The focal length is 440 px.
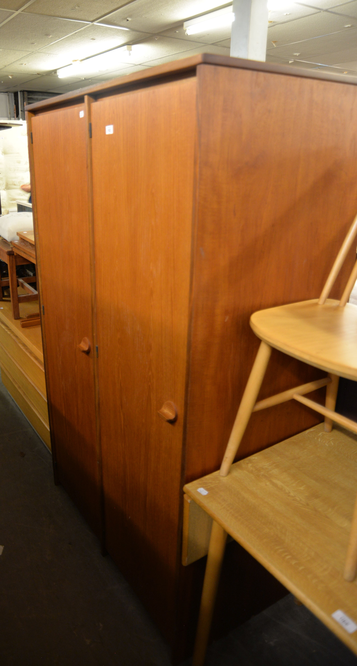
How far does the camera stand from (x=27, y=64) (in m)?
8.35

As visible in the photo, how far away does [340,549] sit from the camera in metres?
0.92

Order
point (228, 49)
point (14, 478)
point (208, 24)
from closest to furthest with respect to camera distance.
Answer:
point (14, 478), point (208, 24), point (228, 49)

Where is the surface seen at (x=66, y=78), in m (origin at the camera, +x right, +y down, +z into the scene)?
(-2.44, -5.56, 9.57)

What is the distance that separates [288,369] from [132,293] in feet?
1.65

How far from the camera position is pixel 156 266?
1.12 meters

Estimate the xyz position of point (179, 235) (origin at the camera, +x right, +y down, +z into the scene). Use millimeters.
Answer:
(3, -224, 1006)

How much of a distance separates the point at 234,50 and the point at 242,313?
118 inches

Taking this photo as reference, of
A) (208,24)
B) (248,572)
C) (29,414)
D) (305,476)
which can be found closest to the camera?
(305,476)

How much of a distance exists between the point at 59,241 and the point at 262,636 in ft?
5.23

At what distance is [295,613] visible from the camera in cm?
160

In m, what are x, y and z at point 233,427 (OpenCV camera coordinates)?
(0.14, 0.24, 1.11)

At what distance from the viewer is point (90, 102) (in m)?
1.30

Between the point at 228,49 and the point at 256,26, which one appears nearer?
the point at 256,26

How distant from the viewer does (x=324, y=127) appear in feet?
3.48

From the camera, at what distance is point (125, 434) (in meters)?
1.43

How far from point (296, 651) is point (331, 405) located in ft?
2.80

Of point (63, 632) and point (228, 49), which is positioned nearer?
point (63, 632)

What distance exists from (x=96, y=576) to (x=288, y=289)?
135 cm

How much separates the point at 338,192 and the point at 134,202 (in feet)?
1.77

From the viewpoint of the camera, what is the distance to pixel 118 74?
888cm

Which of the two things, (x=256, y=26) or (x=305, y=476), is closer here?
(x=305, y=476)

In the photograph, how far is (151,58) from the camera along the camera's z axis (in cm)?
769
